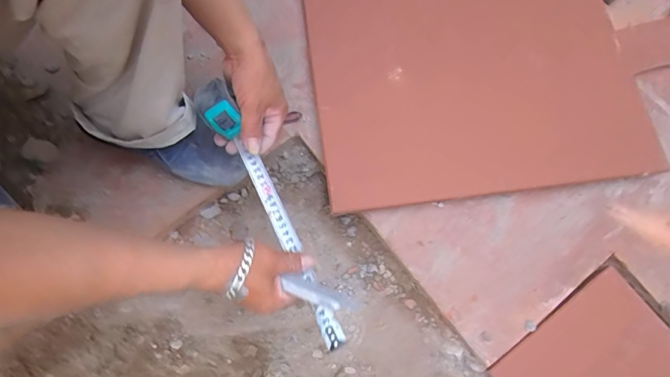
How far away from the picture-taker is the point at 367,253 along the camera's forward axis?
1.982 ft

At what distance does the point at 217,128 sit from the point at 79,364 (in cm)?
36.6

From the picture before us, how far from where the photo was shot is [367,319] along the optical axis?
0.58m

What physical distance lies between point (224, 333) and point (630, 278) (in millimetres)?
581

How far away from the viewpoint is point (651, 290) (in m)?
0.58

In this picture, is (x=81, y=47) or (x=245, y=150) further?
(x=245, y=150)

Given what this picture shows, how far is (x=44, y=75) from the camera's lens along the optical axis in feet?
2.12

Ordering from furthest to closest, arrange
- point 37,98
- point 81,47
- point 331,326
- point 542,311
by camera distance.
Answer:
point 37,98 > point 542,311 > point 331,326 > point 81,47

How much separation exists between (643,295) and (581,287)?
92mm

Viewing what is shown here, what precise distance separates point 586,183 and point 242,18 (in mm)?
544

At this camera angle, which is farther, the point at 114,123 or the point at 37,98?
the point at 37,98

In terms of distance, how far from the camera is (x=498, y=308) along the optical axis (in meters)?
0.56

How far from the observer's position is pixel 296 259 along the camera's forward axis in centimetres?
45.9

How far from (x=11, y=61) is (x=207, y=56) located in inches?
12.05

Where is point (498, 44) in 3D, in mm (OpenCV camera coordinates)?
(294, -258, 741)

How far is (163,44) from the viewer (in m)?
0.35

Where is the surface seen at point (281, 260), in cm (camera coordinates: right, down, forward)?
(-5.8, 7.7, 44.2)

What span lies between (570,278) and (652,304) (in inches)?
4.86

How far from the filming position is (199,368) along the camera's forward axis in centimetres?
55.2

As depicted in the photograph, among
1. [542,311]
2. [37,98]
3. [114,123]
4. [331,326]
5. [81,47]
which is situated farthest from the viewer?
[37,98]

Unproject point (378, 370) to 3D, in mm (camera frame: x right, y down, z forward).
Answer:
(60, 250, 566)

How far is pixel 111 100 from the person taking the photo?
0.46m

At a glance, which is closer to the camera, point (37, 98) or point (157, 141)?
point (157, 141)
